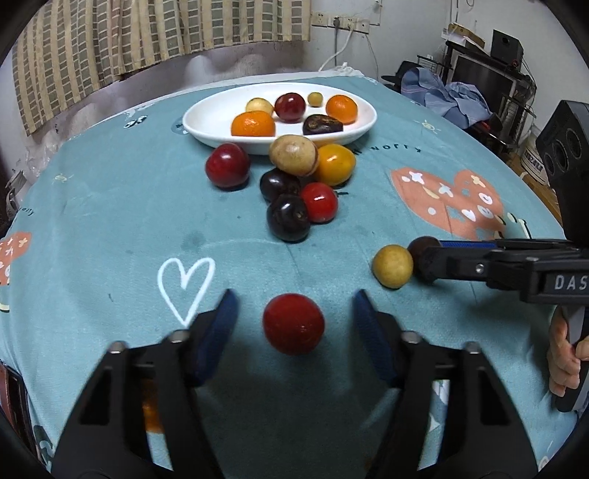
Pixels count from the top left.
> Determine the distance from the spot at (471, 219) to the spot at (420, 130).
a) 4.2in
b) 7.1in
b)
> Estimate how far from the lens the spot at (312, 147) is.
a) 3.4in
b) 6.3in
b)
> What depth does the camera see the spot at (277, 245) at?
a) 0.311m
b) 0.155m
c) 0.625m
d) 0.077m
b)
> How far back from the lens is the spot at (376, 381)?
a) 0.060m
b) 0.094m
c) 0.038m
b)
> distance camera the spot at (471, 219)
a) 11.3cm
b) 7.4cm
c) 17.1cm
c)
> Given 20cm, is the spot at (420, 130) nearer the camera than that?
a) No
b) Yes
a)
